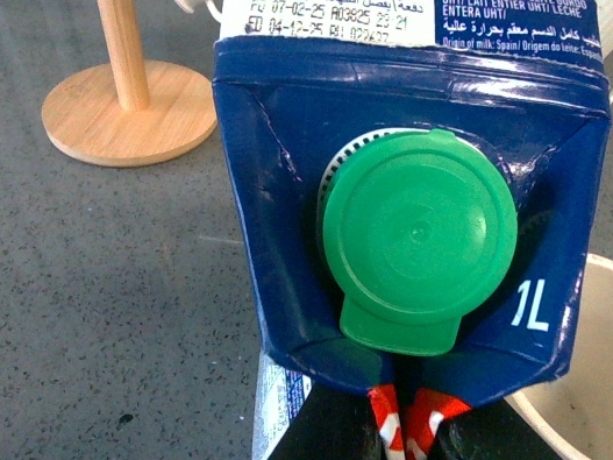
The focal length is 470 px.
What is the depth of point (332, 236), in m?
0.069
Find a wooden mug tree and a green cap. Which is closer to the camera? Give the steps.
Wooden mug tree: pixel (130, 111), depth ≈ 34.3 cm
Green cap: pixel (420, 216), depth ≈ 6.9 cm
Comparison: 6.9 < 34.3
Closer: green cap
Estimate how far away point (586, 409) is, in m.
0.230
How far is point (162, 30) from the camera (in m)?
0.465
